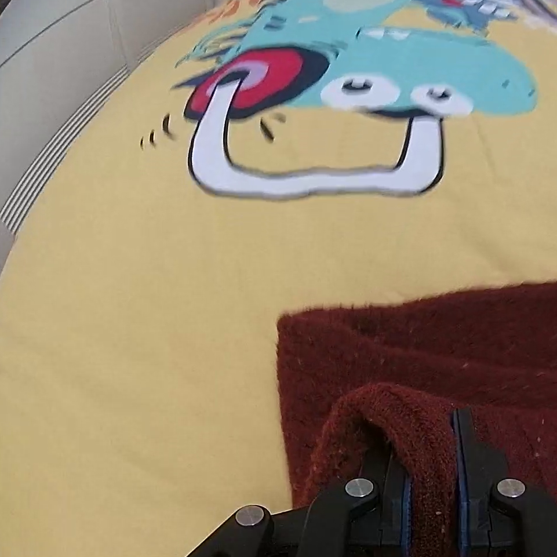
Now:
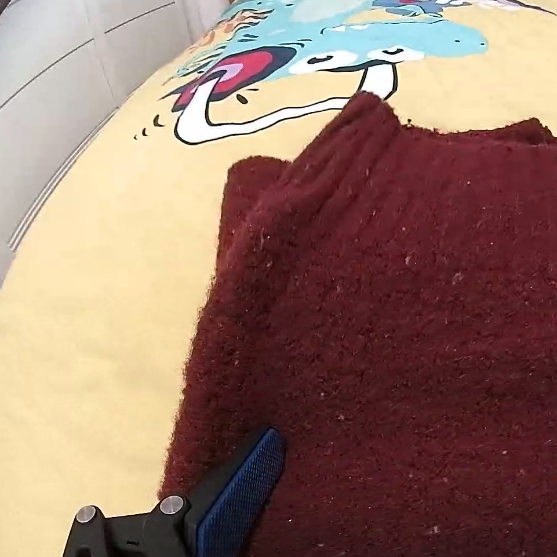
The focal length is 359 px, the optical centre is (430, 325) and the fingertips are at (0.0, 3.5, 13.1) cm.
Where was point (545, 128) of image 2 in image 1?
out of view
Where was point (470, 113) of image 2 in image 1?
[520, 222]
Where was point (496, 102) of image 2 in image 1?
[545, 202]
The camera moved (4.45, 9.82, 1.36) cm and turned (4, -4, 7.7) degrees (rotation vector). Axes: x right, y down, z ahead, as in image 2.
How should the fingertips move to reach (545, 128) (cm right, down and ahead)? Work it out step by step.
Match in image 1: out of view, so can't triangulate
Depth by eye ~ 19.5 cm
Right of the camera ~ 7.3 cm
Down from the camera ~ -12.5 cm
From the fingertips = (right, down, depth) - fingertips = (7.3, -12.5, 19.5) - (0.0, 3.5, 13.1) = (7.3, -16.0, 6.4) cm
Would the fingertips close on that exact spot? no
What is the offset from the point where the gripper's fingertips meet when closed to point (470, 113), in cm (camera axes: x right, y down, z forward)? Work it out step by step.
Match in image 1: (520, 222)
Lens distortion: too large to triangulate
Depth by eye ~ 24.3 cm
Right of the camera ~ 3.1 cm
Down from the camera ~ -16.5 cm
From the fingertips = (right, down, depth) - fingertips = (3.1, -16.5, 24.3) - (0.0, 3.5, 13.1) = (3.1, -20.0, 11.2) cm
Would the fingertips close on that exact spot? no
